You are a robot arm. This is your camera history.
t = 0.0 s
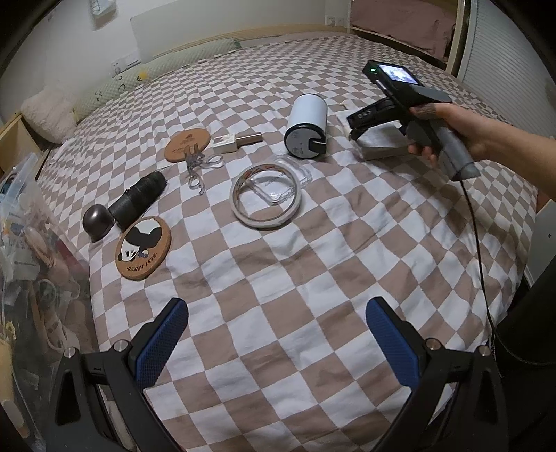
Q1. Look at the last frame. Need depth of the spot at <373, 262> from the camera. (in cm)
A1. 21.4 cm.

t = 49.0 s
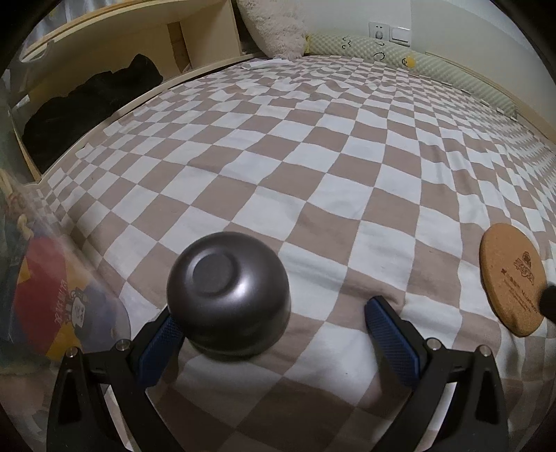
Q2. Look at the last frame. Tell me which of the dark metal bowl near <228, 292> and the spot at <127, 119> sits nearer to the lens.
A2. The dark metal bowl near <228, 292>.

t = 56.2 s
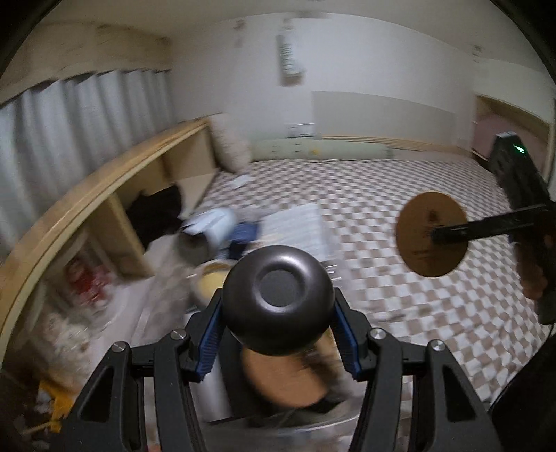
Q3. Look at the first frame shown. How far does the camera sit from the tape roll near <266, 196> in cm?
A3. 27.3 cm.

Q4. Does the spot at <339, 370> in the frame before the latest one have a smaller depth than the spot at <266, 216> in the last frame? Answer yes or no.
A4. Yes.

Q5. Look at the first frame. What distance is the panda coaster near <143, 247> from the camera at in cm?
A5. 24.5 cm.

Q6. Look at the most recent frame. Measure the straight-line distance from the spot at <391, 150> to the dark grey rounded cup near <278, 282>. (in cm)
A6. 150.5 cm.

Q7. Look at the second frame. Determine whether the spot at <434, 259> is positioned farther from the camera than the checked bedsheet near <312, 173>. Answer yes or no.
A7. No.

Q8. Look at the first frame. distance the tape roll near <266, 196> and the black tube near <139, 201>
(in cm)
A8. 19.4 cm.

